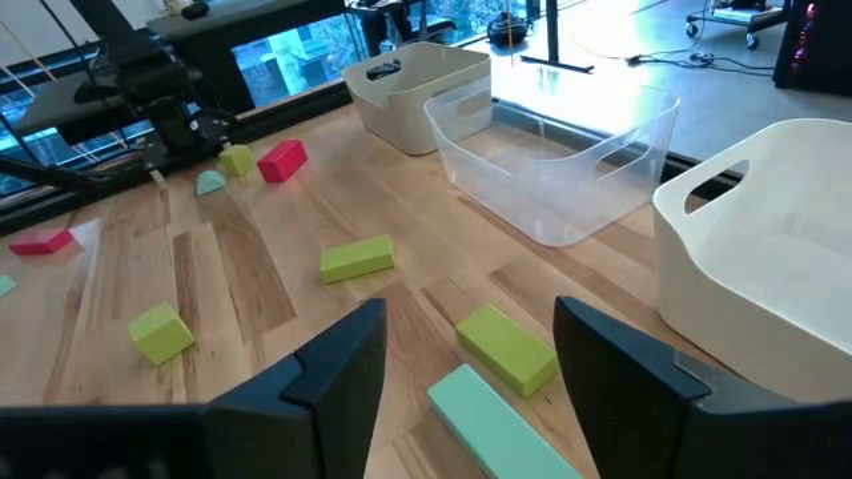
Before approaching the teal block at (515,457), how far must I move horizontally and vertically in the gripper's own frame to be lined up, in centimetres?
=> 2.8 to the right, then 11.3 down
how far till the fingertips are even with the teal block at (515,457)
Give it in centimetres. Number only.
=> 6.0
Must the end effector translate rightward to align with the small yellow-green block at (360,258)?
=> no
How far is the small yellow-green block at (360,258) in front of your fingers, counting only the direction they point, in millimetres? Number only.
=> 233
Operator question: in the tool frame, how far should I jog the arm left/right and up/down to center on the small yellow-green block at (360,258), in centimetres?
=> 7.2 to the left, then 8.4 down
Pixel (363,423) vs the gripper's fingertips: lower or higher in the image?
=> lower
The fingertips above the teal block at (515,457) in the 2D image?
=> yes
